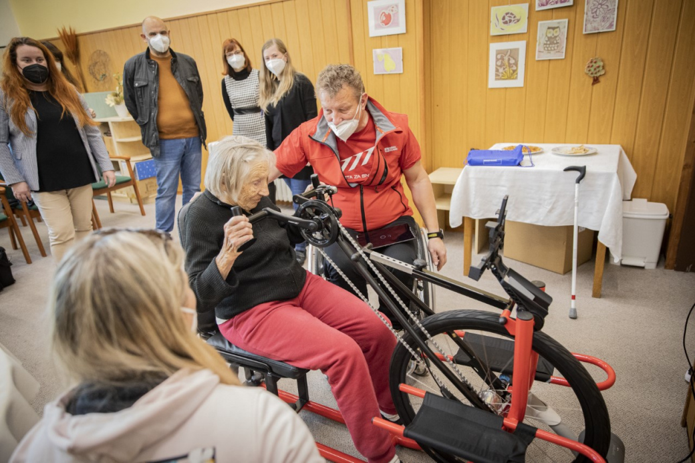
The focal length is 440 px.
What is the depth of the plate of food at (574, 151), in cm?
271.1
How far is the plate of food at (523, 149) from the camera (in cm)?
281.0
